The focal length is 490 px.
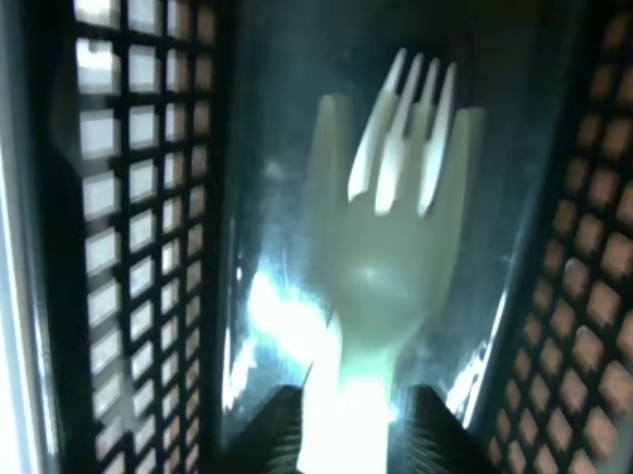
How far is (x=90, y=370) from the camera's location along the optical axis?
11.0 cm

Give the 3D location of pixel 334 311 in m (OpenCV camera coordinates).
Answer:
(0.006, 0.025, 0.160)

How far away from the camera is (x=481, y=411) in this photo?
0.172 m

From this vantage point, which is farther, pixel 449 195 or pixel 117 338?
pixel 449 195

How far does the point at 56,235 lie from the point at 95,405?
0.147 ft

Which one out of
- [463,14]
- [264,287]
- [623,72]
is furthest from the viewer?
[264,287]

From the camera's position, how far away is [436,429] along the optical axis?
80 millimetres

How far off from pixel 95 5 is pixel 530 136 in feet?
0.396

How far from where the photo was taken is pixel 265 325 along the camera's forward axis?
0.584 ft

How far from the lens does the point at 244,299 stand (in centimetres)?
17.6

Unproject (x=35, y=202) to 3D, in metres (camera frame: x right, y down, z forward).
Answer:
(-0.048, -0.006, 0.087)

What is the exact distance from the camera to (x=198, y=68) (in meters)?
0.132

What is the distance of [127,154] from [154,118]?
0.013m

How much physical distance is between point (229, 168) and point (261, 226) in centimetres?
2.2

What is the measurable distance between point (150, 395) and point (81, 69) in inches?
3.52

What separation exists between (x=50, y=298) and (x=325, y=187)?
3.23 inches

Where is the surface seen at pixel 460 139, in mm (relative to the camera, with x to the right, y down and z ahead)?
(43, -29, 142)

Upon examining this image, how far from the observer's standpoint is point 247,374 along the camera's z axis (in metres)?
0.186

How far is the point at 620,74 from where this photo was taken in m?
0.113

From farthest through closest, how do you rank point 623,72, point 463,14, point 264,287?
1. point 264,287
2. point 463,14
3. point 623,72

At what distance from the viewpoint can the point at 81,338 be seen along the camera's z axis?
106mm

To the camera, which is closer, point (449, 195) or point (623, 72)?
point (623, 72)

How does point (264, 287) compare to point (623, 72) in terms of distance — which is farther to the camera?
point (264, 287)
